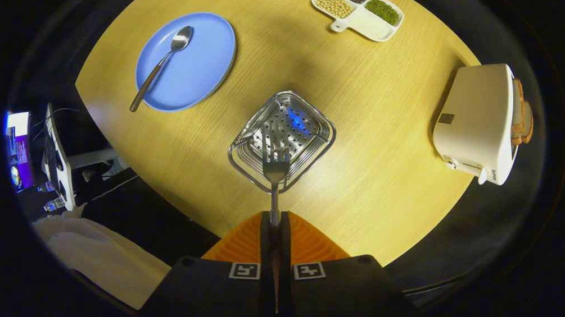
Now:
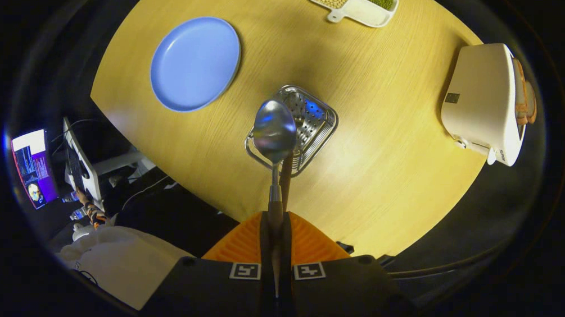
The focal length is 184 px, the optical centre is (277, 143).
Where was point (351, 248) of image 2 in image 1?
hidden
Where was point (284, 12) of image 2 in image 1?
[287, 16]
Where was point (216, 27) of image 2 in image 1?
[214, 24]
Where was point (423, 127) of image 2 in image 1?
[414, 146]
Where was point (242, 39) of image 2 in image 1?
[238, 39]
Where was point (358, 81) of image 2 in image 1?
[354, 94]
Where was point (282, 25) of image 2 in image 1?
[283, 30]
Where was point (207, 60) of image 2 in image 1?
[198, 58]
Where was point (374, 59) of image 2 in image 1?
[373, 74]
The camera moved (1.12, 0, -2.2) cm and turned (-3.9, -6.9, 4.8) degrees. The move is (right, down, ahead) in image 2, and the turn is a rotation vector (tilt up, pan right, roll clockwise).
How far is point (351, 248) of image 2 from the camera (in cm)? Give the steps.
In image 1: hidden, so can't triangulate
Estimated depth ≈ 32.9 cm
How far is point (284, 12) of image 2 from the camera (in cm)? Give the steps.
In image 1: (287, 16)
Lens distortion: too large to triangulate
Estimated depth ≈ 24.6 cm
